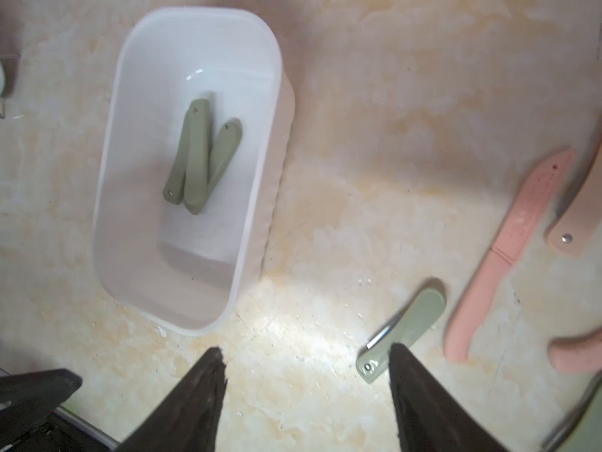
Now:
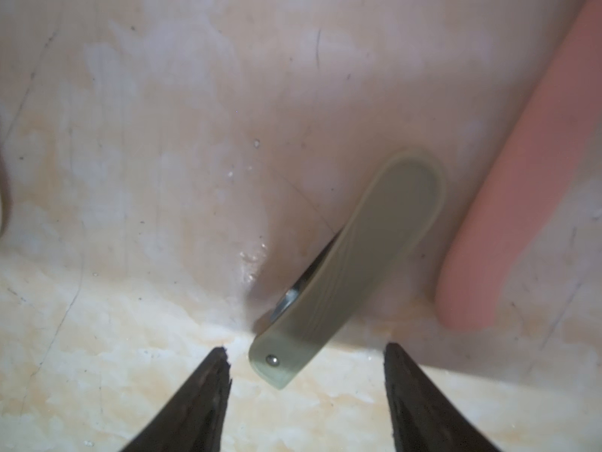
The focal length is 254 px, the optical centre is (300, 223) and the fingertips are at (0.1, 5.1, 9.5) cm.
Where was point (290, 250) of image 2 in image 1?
[380, 316]
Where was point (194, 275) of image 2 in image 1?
[334, 321]
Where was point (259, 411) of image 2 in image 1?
[350, 402]
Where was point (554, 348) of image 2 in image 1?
[499, 381]
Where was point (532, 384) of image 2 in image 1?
[491, 400]
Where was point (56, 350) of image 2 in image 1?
[246, 349]
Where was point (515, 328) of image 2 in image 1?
[480, 369]
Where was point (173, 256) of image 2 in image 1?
[326, 311]
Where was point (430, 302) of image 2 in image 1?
[441, 349]
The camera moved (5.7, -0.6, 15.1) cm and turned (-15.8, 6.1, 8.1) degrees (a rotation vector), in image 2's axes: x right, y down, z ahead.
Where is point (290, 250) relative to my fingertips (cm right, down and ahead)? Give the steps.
Match in image 1: (380, 316)
Lens distortion: small
Corrected for the turn = (380, 316) rotated by (15.8, -6.1, -8.1) degrees = (354, 232)
Parallax in x = 354 - 290 = 64 px
Pixels from centre = 354 - 300 = 54 px
Depth = (focal length × move right - pixels from centre × move ahead) / parallax = (254 × 5.7 - 54 × 15.1) / 64 = (1447.8 - 815.4) / 64 = 632.4 / 64 = 9.9 cm
Right of the camera = (x - centre x) × depth / focal length = (290 - 300) × 9.9 / 254 = -0.4 cm
Down from the camera = (y - centre y) × depth / focal length = (250 - 223) × 9.9 / 254 = 1.1 cm
From the fingertips = (right, down, depth) - fingertips = (-0.4, 1.1, 9.9) - (0.1, 5.1, 9.5) = (-0.5, -4.0, 0.4) cm
If I closed now, would that point be between the fingertips? no
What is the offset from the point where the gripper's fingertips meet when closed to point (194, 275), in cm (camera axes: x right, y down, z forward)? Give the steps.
Match in image 1: (334, 321)
Lens distortion: small
Corrected for the turn = (334, 321) rotated by (15.8, -6.1, -8.1) degrees = (313, 243)
Parallax in x = 313 - 194 = 119 px
Pixels from centre = 313 - 300 = 13 px
Depth = (focal length × move right - pixels from centre × move ahead) / parallax = (254 × 5.7 - 13 × 15.1) / 119 = (1447.8 - 196.3) / 119 = 1251.5 / 119 = 10.5 cm
Right of the camera ≈ -4.4 cm
Down from the camera ≈ 2.0 cm
From the fingertips = (right, down, depth) - fingertips = (-4.4, 2.0, 10.5) - (0.1, 5.1, 9.5) = (-4.5, -3.1, 1.0) cm
If I closed now, would that point be between the fingertips? no
